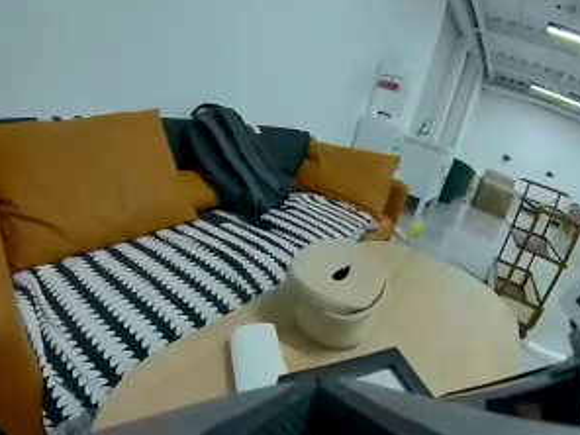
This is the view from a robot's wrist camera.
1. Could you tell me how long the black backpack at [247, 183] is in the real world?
I'd say 438 millimeters.
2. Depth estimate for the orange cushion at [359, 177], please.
Looks like 1453 millimeters.
